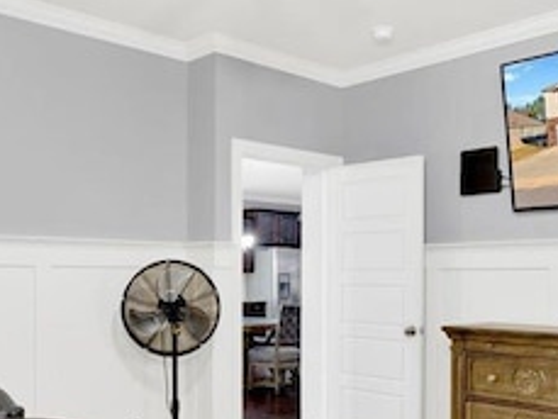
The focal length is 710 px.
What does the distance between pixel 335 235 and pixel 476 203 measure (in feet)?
3.48

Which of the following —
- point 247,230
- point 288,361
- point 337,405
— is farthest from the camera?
point 247,230

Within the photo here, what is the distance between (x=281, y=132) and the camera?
4.63 metres

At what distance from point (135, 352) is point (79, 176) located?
3.37 feet

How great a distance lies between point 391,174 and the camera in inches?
178

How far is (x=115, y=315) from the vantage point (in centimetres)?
405

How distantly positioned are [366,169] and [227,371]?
1.57 m

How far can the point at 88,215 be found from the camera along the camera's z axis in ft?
13.2

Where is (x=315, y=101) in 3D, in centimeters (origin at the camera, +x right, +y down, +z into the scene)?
(26, -71, 487)

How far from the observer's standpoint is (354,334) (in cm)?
467

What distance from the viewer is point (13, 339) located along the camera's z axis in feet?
12.1

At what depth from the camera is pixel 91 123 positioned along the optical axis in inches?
162

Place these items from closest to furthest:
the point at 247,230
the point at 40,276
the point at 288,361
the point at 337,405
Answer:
the point at 40,276, the point at 337,405, the point at 288,361, the point at 247,230

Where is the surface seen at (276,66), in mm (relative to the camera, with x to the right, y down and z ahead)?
(3, -877, 4631)

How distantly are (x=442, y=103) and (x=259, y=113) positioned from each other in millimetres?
1130

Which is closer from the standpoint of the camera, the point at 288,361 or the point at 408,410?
the point at 408,410

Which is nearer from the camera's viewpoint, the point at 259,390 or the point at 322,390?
the point at 322,390

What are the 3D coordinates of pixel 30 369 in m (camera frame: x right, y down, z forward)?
(-1.27, 0.84, 3.72)

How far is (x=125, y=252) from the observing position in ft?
13.6

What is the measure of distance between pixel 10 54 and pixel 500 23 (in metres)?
2.61

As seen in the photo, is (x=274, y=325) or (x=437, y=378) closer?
(x=437, y=378)

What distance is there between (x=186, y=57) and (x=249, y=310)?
6.21 metres

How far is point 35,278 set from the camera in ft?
12.5
